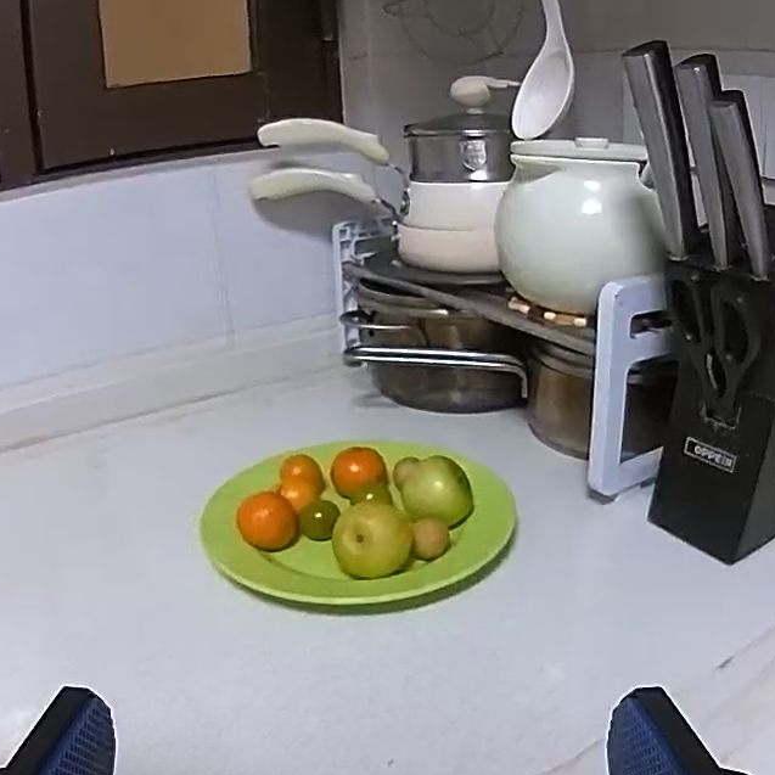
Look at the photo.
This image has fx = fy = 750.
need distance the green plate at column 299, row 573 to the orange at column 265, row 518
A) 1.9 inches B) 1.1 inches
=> A
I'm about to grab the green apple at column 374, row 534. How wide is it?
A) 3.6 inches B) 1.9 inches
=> B
